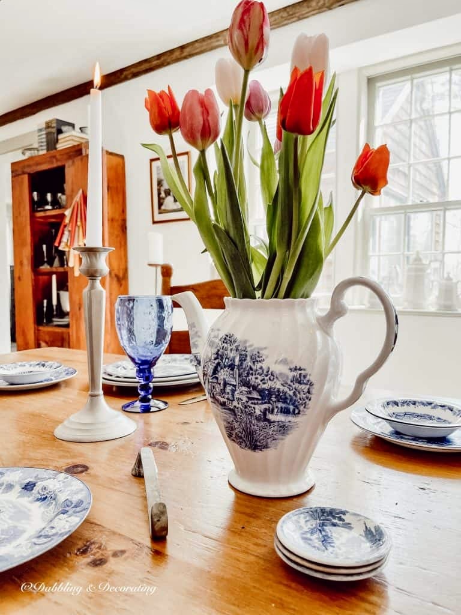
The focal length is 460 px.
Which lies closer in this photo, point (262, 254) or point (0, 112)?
point (262, 254)

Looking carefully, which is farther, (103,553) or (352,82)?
(352,82)

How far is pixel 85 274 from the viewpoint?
688 millimetres

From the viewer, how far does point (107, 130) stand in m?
3.51

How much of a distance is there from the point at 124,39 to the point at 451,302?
257 centimetres

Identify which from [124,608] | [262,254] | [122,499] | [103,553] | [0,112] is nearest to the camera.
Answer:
[124,608]

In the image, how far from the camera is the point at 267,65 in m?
2.69

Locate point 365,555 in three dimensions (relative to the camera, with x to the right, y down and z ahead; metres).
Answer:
(0.11, 0.19, 0.36)

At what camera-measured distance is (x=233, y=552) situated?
15.7 inches

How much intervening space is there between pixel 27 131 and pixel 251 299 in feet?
14.8

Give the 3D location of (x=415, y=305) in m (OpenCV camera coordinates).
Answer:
(1.02, -0.01, 2.52)

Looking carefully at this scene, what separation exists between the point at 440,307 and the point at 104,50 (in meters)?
2.72

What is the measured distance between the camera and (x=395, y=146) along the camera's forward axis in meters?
2.65

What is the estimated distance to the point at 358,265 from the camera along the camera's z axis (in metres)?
2.73

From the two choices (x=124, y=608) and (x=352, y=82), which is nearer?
(x=124, y=608)

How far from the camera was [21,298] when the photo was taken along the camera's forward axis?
3793mm

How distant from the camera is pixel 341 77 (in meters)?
2.65

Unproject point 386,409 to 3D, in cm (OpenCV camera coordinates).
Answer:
(26, 17, 76)

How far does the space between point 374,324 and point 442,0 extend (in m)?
1.60

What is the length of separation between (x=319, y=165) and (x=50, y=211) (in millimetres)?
3444

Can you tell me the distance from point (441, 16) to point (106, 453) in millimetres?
2496

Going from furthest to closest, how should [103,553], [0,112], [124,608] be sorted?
[0,112] > [103,553] > [124,608]

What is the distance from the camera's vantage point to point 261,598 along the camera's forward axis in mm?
337
